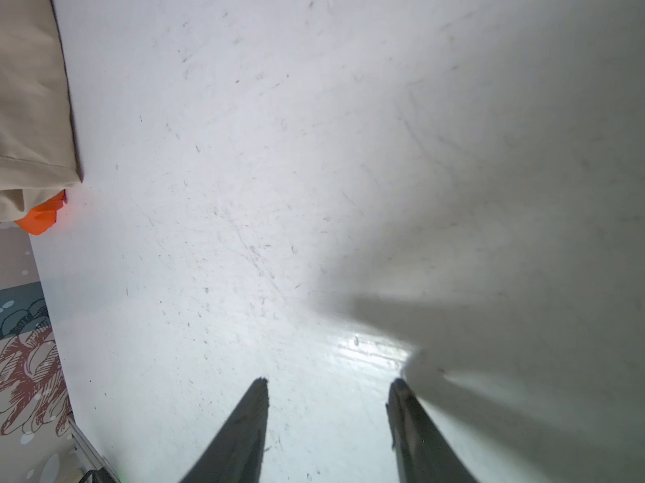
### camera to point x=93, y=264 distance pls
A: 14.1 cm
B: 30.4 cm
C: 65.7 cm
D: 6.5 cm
B

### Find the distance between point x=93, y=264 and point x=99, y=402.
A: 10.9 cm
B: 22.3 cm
B

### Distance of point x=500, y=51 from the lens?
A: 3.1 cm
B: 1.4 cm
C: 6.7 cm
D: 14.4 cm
C

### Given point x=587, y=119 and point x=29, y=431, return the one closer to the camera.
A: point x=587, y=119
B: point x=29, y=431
A

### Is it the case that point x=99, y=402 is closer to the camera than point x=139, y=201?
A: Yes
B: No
B

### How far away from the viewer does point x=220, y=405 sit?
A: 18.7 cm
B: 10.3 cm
A

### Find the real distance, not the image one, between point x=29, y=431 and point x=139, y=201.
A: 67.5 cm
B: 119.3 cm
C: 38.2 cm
A

